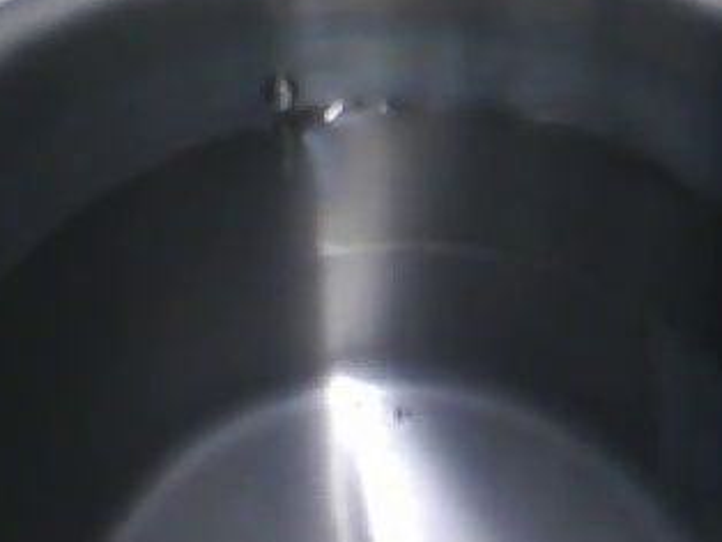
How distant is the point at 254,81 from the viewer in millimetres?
111

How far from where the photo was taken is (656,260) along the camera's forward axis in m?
0.112

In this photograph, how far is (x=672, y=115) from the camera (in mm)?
103

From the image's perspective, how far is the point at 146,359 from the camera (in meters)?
0.119

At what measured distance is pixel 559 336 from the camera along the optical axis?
0.124 meters

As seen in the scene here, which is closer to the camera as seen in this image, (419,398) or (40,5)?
(40,5)

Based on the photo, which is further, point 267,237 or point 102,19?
point 267,237

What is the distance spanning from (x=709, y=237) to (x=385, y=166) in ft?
0.110

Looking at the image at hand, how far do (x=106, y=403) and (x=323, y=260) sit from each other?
28mm

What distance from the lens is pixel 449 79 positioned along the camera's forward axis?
112 millimetres

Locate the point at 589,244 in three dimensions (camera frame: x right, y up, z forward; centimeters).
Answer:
(2.3, 0.3, 11.7)

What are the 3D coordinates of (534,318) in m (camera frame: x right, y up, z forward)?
(0.019, -0.005, 0.125)

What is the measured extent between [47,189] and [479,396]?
0.181 ft

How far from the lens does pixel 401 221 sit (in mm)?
123

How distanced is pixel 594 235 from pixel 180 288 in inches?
1.70

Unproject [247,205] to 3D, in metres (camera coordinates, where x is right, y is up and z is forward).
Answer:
(-0.012, 0.007, 0.119)

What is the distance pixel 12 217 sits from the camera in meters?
0.100

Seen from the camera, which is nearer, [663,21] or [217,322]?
[663,21]

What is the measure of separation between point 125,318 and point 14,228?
18mm

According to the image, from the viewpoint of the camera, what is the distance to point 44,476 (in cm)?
10.8
